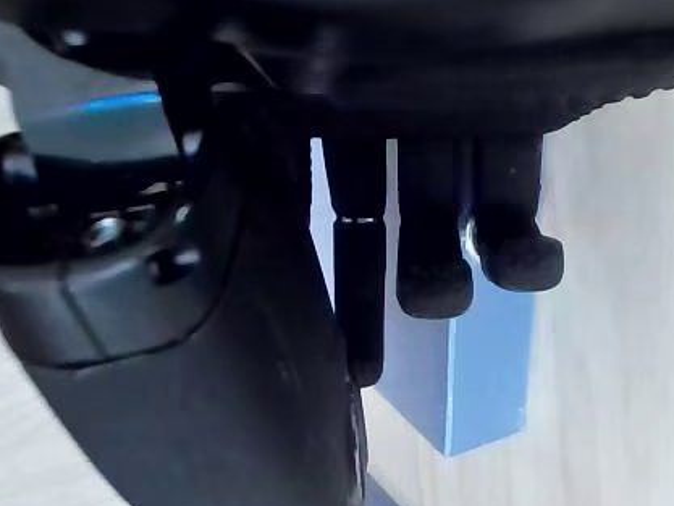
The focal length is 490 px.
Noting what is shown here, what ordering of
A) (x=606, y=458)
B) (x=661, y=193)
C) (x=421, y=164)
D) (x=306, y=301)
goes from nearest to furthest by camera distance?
1. (x=306, y=301)
2. (x=421, y=164)
3. (x=661, y=193)
4. (x=606, y=458)

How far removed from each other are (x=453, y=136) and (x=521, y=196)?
1.44 inches

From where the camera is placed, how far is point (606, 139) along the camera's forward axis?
16.9cm

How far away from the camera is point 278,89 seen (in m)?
0.063

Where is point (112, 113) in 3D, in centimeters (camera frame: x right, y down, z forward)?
(-2.1, -1.3, 4.8)

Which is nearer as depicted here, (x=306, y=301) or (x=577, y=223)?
(x=306, y=301)

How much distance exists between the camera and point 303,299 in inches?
2.50

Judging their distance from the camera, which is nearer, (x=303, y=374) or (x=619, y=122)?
(x=303, y=374)

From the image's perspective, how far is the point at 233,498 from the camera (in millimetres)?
64

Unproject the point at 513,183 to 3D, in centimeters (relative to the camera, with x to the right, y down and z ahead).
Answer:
(4.2, -1.6, 11.5)

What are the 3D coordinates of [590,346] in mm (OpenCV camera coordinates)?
(96, 36, 182)

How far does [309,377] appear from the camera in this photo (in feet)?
0.213

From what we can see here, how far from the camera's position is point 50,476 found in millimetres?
357

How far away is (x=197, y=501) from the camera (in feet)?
0.208

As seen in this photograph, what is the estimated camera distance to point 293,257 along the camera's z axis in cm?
6.2

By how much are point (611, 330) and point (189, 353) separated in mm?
170

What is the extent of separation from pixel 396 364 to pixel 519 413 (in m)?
0.050

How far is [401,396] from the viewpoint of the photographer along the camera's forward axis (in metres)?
0.168

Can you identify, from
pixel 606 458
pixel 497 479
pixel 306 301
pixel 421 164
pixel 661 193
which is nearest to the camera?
pixel 306 301

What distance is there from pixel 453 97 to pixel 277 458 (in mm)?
53

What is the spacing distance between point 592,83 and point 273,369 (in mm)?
53

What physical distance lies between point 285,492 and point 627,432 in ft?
0.509
